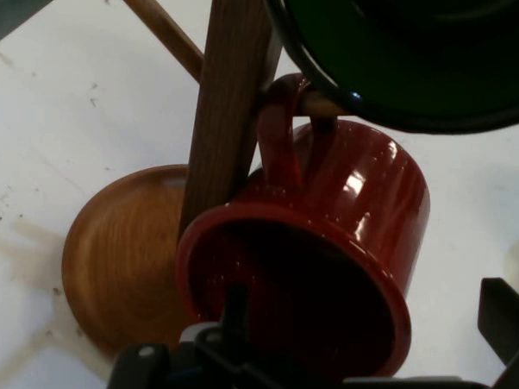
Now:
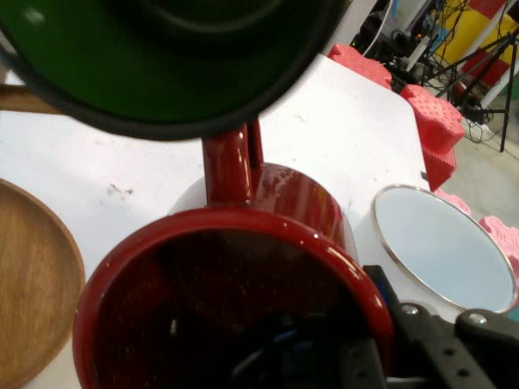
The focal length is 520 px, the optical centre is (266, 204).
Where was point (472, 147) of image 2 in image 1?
out of view
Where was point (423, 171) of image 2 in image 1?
out of view
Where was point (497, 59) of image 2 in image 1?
out of view
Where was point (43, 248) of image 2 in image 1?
hidden
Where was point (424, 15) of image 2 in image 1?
out of view
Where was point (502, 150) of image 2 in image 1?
out of view
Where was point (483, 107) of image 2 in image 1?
out of view
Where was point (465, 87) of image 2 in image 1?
out of view
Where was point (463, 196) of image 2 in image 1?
out of view
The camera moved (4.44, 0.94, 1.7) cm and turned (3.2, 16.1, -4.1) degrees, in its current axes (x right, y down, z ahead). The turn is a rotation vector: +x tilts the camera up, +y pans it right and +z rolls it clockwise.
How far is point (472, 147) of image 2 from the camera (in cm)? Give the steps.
In image 1: out of view, so can't triangulate
Depth ≈ 233.4 cm
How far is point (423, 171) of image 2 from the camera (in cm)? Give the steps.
In image 1: out of view, so can't triangulate
Depth ≈ 63.0 cm
